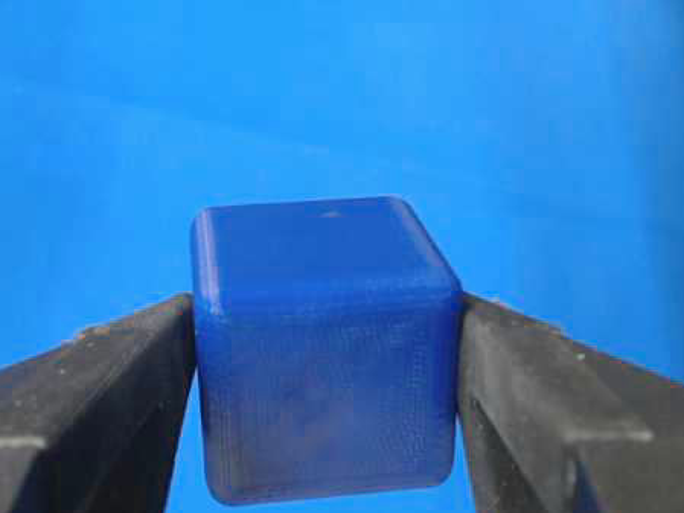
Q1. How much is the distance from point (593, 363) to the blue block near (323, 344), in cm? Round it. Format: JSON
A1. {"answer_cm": 4}

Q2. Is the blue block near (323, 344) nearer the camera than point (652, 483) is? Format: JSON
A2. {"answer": false}

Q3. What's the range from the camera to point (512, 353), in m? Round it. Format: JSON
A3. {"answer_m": 0.11}

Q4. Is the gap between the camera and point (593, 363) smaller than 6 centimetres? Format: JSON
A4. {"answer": false}

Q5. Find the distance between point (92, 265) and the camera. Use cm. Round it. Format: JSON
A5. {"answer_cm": 46}

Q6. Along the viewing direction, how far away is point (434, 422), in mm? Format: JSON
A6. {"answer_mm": 144}

